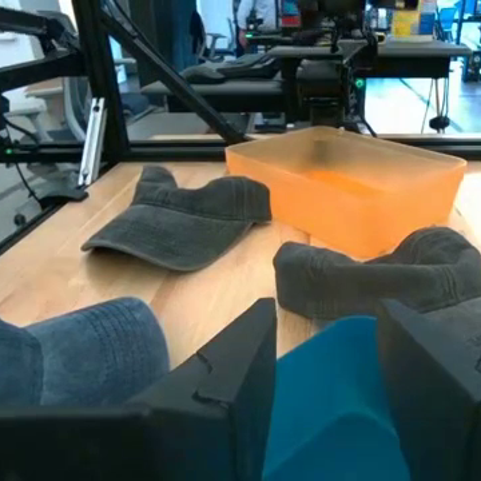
In the photo, does the orange bin located at x=344, y=195 lie right or left of the stitched brim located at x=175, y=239?
A: left
B: right
B
Hey, if I nudge the gripper 400 mm forward, are the fingertips going to end up short of the stitched brim?
A: Yes
B: No
B
